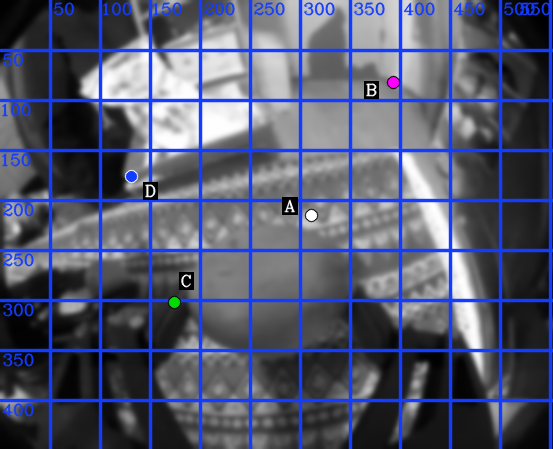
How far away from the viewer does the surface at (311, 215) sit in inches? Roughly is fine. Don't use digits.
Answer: ten inches
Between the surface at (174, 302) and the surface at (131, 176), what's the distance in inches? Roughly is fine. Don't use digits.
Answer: seventeen inches
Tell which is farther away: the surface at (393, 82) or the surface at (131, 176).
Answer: the surface at (393, 82)
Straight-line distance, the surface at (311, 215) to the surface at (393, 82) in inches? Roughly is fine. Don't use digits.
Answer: sixty-three inches
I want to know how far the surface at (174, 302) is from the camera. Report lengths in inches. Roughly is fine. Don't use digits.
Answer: three inches
